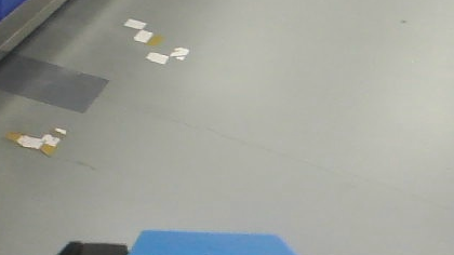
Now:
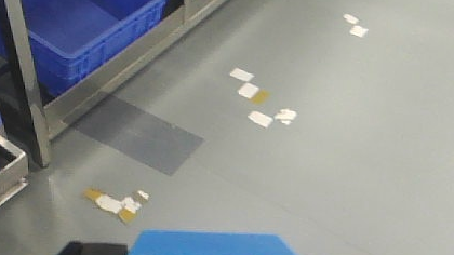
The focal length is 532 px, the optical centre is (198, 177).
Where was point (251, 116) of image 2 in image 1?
[149, 56]
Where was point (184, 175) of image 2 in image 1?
[95, 111]
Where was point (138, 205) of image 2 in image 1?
[58, 140]
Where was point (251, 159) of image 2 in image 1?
[153, 91]
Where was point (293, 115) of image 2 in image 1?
[186, 51]
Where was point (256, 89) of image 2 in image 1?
[150, 34]
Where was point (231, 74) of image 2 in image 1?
[126, 24]
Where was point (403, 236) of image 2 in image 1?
[288, 132]
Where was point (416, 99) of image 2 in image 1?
[288, 28]
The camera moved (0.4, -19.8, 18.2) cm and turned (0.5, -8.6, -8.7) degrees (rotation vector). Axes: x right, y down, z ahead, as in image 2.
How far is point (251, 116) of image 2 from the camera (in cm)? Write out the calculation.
In image 1: (149, 56)
Lens distortion: small
Without the rotation = (149, 56) rotated by (-0.5, 8.6, 8.7) degrees = (247, 61)
Shift in y = 61 - 116 = -55 px
Pixels from centre = 61 - 177 = -116 px
Depth = (focal length · move down - pixels from centre · move ahead) / shift = (532 · (-19.8) - (-116) · 18.2) / (-55) = (-10533.6 - (-2111.2)) / (-55) = -8422.4 / (-55) = 153.1 cm
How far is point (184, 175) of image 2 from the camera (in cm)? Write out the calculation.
In image 1: (95, 111)
Lens distortion: small
Without the rotation = (95, 111) rotated by (-0.5, 8.6, 8.7) degrees = (186, 108)
Shift in y = 108 - 175 = -67 px
Pixels from centre = 108 - 177 = -69 px
Depth = (focal length · move down - pixels from centre · move ahead) / shift = (532 · (-19.8) - (-69) · 18.2) / (-67) = (-10533.6 - (-1255.8)) / (-67) = -9277.8 / (-67) = 138.5 cm
